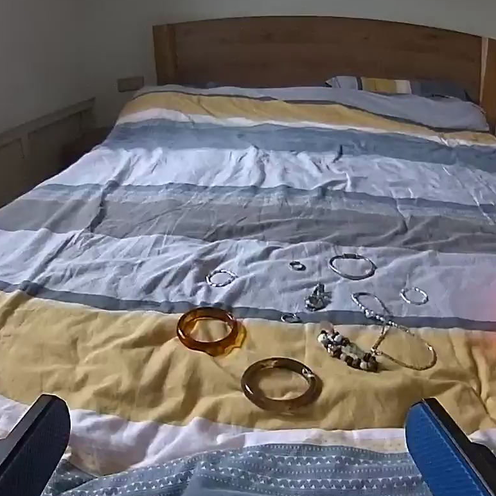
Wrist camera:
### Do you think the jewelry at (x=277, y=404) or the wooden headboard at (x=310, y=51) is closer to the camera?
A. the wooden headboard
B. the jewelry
B. the jewelry

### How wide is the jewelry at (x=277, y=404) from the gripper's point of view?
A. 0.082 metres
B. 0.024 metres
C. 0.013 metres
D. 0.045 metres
A. 0.082 metres

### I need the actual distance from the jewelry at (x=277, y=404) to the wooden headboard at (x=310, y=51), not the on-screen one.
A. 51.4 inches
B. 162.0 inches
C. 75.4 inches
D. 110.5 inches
C. 75.4 inches

